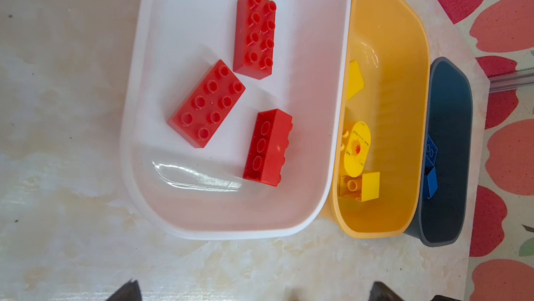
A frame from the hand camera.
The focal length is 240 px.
Query: To move the view from the red lego seen at [197, 121] over to the blue lego seen at [431, 172], should the camera pan left or right?
Result: Right
Query: If the arm must stay on the far side of the blue lego seen at [431, 172] from the red lego seen at [197, 121], which side of the blue lego seen at [431, 172] should it be on, left or right?
Result: Right
Query: If the photo were read like a map with north at the top, which of the red lego seen at [197, 121] or the blue lego seen at [431, 172] would be further south?
Result: The blue lego
Query: Cropping in from just one edge, from which edge, top or bottom, would the red lego seen at [197, 121] survive longer than the blue lego seen at [431, 172]?
Result: Bottom
